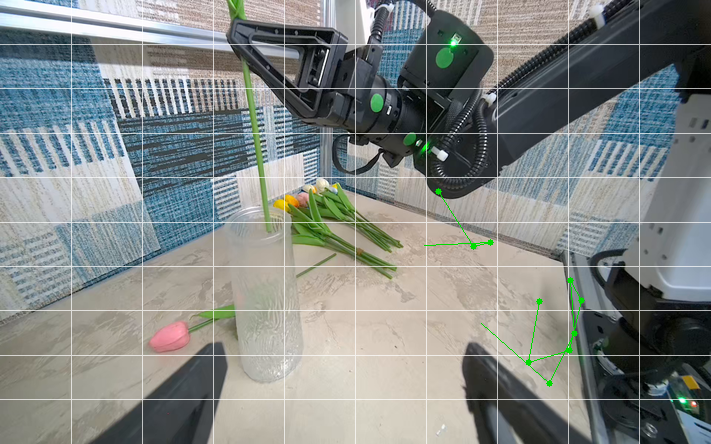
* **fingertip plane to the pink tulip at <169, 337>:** 17.6 centimetres
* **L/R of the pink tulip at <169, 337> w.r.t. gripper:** Left
